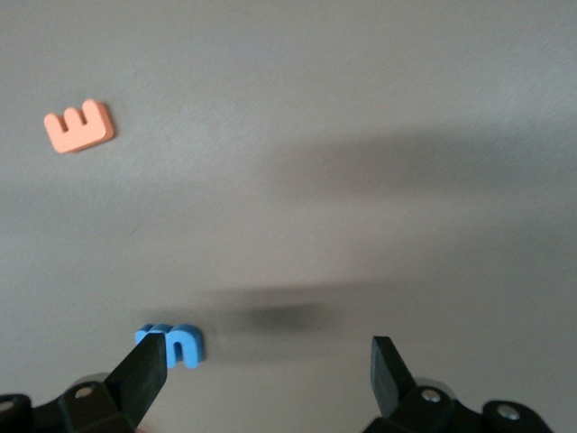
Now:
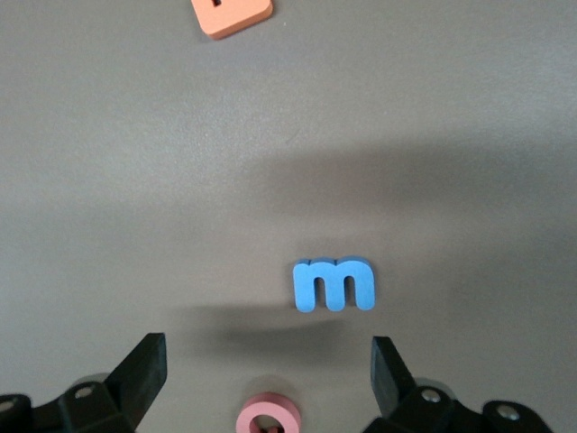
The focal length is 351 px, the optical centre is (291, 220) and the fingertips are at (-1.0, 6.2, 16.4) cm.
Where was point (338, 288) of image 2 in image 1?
[170, 351]
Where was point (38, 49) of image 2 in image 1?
out of view
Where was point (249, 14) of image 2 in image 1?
[91, 140]
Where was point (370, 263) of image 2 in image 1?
[196, 330]
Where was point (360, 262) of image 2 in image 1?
[185, 331]
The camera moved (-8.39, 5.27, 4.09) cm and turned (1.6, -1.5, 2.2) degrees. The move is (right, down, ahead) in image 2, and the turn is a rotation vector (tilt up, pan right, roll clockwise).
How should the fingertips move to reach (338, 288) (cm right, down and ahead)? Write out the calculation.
Same point in image 1: (170, 351)
Lens distortion: small
Corrected for the turn = (170, 351) rotated by (-1.6, 1.5, -2.2) degrees = (184, 366)
Disparity in x = 184 − 338 = -154 px
Pixels from centre = 184 − 291 = -107 px
Depth = (focal length × move right − pixels from centre × move ahead) / disparity = (351 × (-8.39) − (-107) × 4.09) / (-154) = (-2944.89 − (-437.63)) / (-154) = -2507.26 / (-154) = 16.3 cm
Right of the camera = (x − centre x) × depth / focal length = (338 − 291) × 16.3 / 351 = 2.2 cm
Down from the camera = (y − centre y) × depth / focal length = (288 − 220) × 16.3 / 351 = 3.2 cm
Offset = (right, down, depth) − fingertips = (2.2, 3.2, 16.3) − (-1.0, 6.2, 16.4) = (3.2, -3.0, -0.1) cm
Would the fingertips close on that exact spot? no
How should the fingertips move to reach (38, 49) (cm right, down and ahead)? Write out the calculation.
Same point in image 1: out of view, so can't triangulate
Depth by eye ≈ 16.3 cm
Right of the camera ≈ -11.9 cm
Down from the camera ≈ -8.0 cm
Offset = (right, down, depth) − fingertips = (-11.9, -8.0, 16.3) − (-1.0, 6.2, 16.4) = (-10.9, -14.2, -0.1) cm
Would the fingertips close on that exact spot? no
